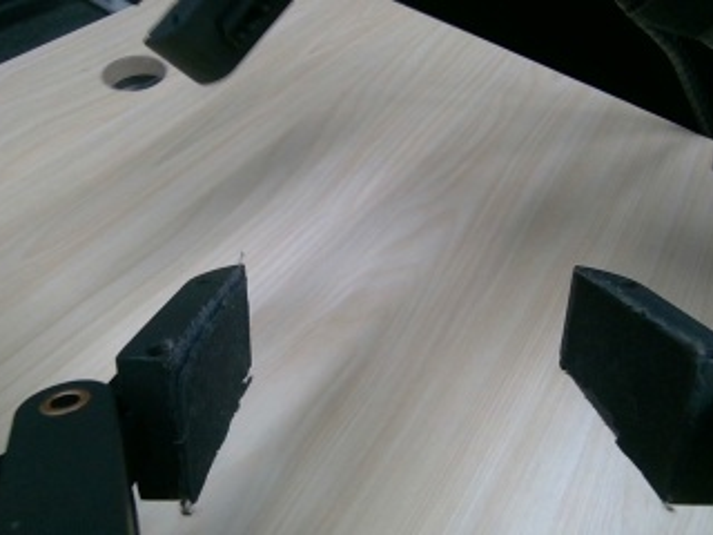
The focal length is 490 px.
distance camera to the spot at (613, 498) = 23.3 cm
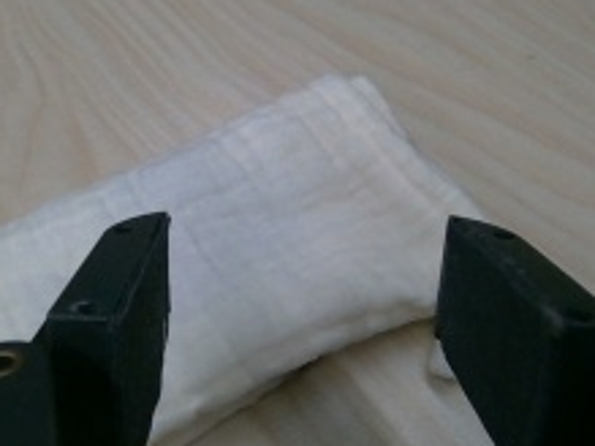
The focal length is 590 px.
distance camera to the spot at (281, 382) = 14.1 cm
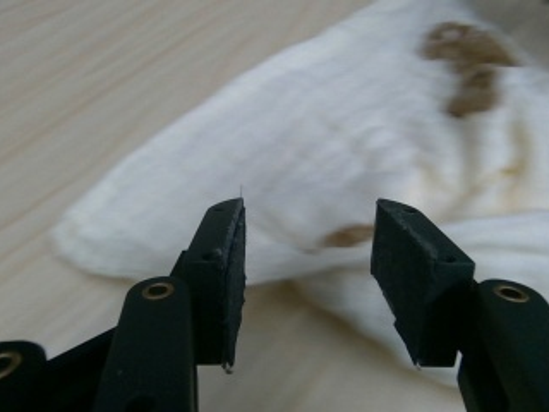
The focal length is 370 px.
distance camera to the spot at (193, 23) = 24.0 cm
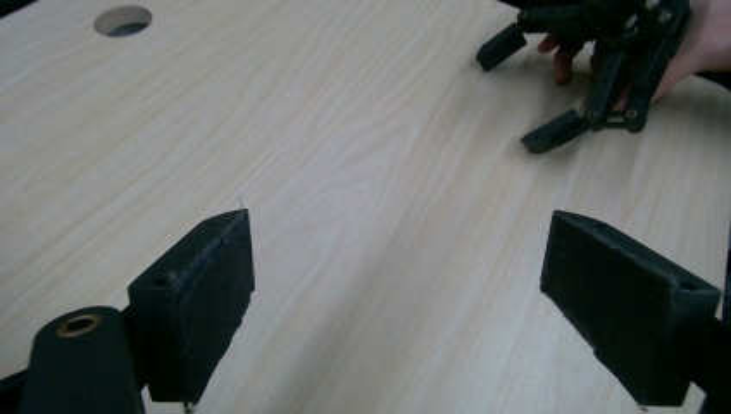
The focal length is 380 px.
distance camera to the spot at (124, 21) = 35.7 cm
